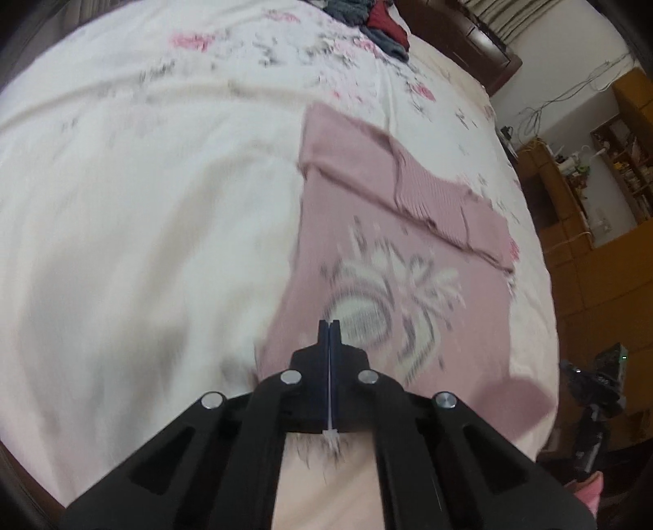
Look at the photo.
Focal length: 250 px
Could you figure out which of the surface at (x=379, y=189) and the surface at (x=164, y=208) is farther away?
Options: the surface at (x=164, y=208) | the surface at (x=379, y=189)
the surface at (x=379, y=189)
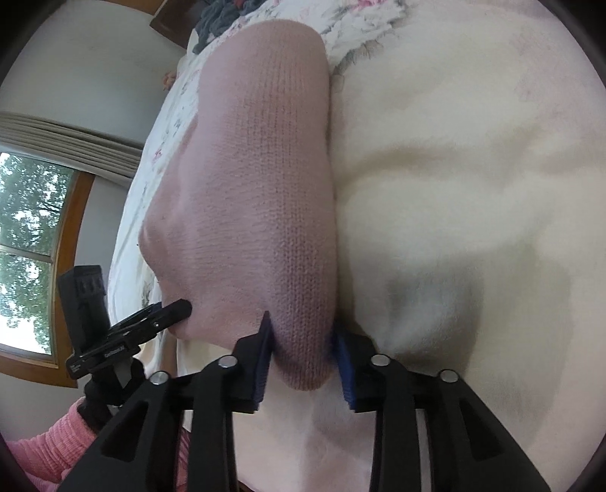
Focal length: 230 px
Could you figure out which of the surface at (x=379, y=221) and the surface at (x=162, y=238) is farther away?
Options: the surface at (x=379, y=221) | the surface at (x=162, y=238)
the surface at (x=162, y=238)
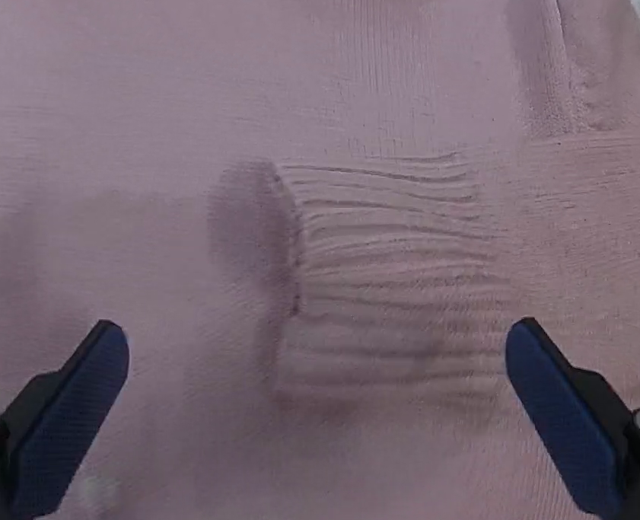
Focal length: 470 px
Could you figure out which of the surface at (x=459, y=127) and the surface at (x=129, y=511) is farther away?
Options: the surface at (x=129, y=511) | the surface at (x=459, y=127)
the surface at (x=459, y=127)
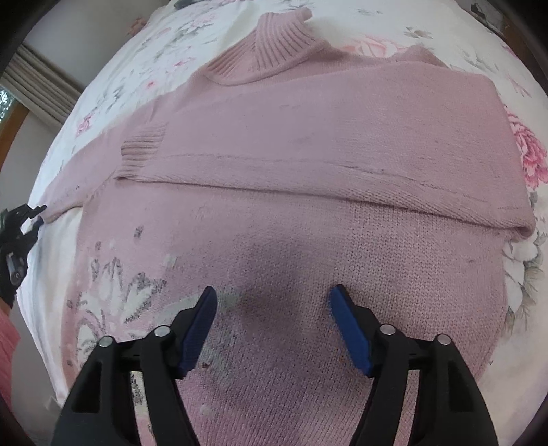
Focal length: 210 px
Could you figure out which of the surface at (x=223, y=408) and the surface at (x=218, y=165) is farther away?
Options: the surface at (x=218, y=165) | the surface at (x=223, y=408)
the surface at (x=218, y=165)
